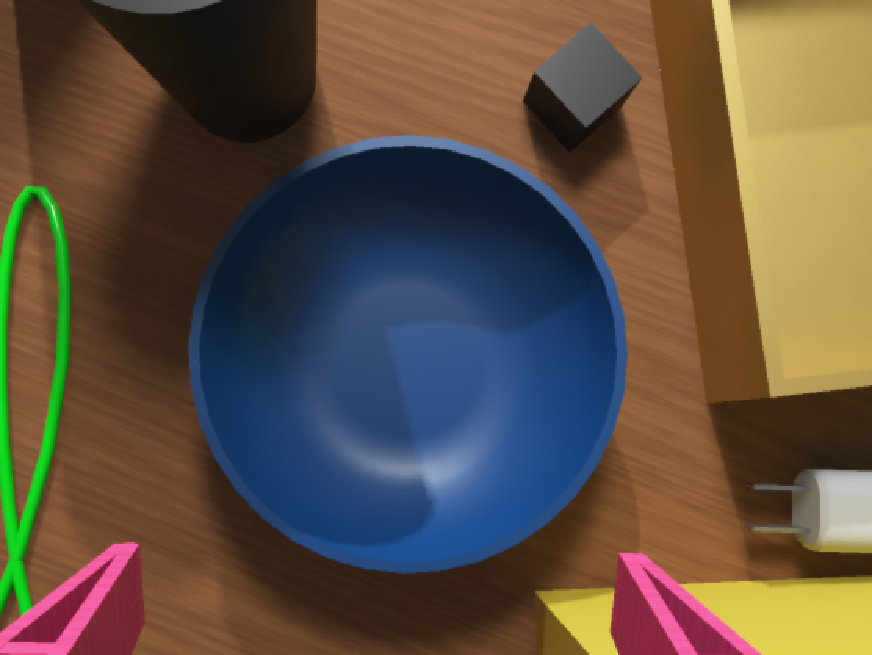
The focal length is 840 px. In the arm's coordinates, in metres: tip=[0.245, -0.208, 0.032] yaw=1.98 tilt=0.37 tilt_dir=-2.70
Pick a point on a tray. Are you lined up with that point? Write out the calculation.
Tray: pixel (860, 187)
Where the gripper would land: (385, 510)
Offset right in the picture ≈ 0.153 m
Offset up in the picture ≈ 0.106 m
Picture right, in the arm's axes = (cos(yaw), sin(yaw)) = (cos(1.98), sin(1.98)) = (-0.398, 0.917)
Picture up, in the arm's axes = (-sin(yaw), cos(yaw)) = (-0.917, -0.398)
Move = offset right × picture right + offset up × picture up = 0.153 × (-0.398, 0.917) + 0.106 × (-0.917, -0.398) = (-0.158, 0.098) m
New position = tip + move = (0.245, -0.208) + (-0.158, 0.098) = (0.087, -0.110) m
Distance to move = √((-0.158)² + 0.098²) = 0.186 m
Lined up (within 0.02 m)? 0.186 ≥ 0.02, so no
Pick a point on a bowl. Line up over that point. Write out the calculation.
Bowl: pixel (407, 354)
Where the gripper would land: (385, 510)
Offset right in the picture ≈ 0.006 m
Offset up in the picture ≈ 0.049 m
Picture right, in the arm's axes = (cos(yaw), sin(yaw)) = (cos(1.98), sin(1.98)) = (-0.398, 0.917)
Picture up, in the arm's axes = (-sin(yaw), cos(yaw)) = (-0.917, -0.398)
Move = offset right × picture right + offset up × picture up = 0.006 × (-0.398, 0.917) + 0.049 × (-0.917, -0.398) = (-0.047, -0.014) m
New position = tip + move = (0.245, -0.208) + (-0.047, -0.014) = (0.198, -0.222) m
Distance to move = √((-0.047)² + (-0.014)²) = 0.049 m
Lined up before moving (within 0.02 m)? 0.049 ≥ 0.02, so no
